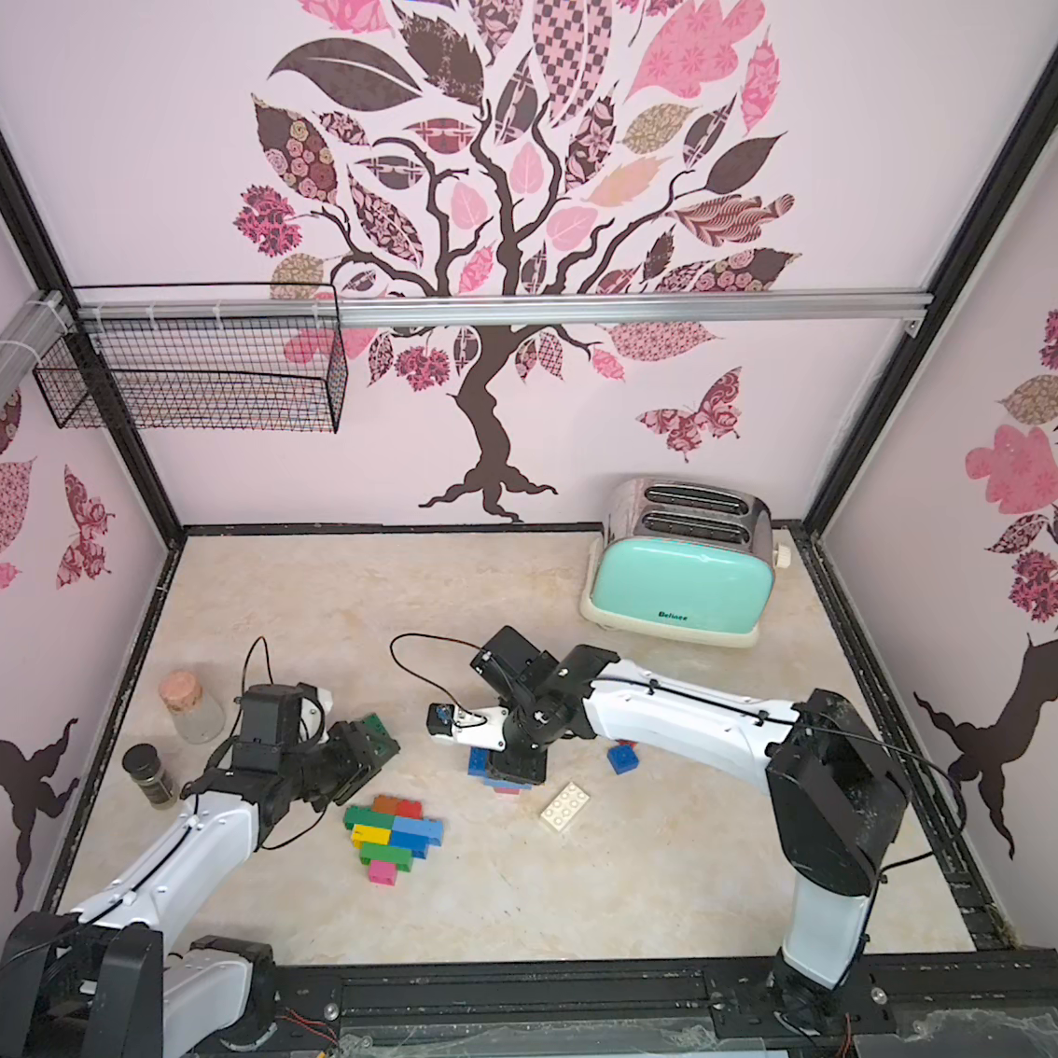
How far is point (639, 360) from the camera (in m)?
1.046
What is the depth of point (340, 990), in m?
0.756
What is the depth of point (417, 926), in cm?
81.0
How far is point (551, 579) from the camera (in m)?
1.167
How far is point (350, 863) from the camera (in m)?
0.854
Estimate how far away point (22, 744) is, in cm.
85.2
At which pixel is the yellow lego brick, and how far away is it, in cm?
(360, 835), 85.2 cm
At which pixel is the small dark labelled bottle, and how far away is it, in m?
(141, 760), 0.838 m
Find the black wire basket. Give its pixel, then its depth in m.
(188, 359), 0.968 m
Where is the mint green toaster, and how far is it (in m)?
(691, 561), 0.957 m
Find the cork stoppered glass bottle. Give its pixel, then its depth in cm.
(197, 714), 91.7 cm
